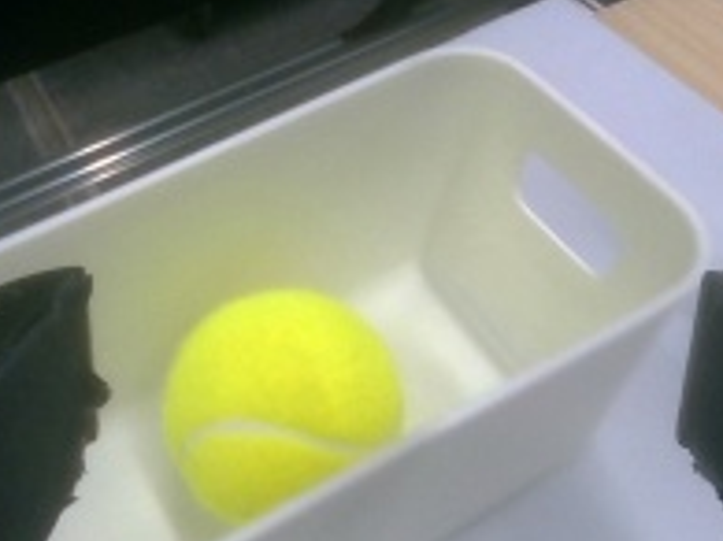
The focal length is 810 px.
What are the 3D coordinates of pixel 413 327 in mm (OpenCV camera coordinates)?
(18, 20, 284)

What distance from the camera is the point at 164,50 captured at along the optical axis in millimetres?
1365

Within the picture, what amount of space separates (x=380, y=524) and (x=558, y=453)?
0.076 m

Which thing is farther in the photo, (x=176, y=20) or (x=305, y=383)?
(x=176, y=20)

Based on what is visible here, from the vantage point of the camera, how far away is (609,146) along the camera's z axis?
0.685ft

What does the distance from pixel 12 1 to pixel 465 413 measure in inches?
43.78

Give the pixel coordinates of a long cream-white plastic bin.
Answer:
[565,353]

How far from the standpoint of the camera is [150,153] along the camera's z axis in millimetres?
1222

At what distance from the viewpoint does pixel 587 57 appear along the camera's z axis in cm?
37.4

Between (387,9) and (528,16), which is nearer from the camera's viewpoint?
(528,16)

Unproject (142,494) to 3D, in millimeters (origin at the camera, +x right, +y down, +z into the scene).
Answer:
(-68, 70, 248)

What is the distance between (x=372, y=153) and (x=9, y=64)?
1078mm

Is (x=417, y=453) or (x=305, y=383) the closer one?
(x=417, y=453)

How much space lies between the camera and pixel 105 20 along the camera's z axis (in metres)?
1.186

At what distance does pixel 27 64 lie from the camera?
117.1 centimetres

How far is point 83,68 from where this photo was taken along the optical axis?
1.336 metres

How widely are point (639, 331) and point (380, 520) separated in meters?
0.073

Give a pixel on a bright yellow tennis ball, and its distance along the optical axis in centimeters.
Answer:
(279,402), 20.4 centimeters

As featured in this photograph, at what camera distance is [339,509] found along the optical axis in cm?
16.3
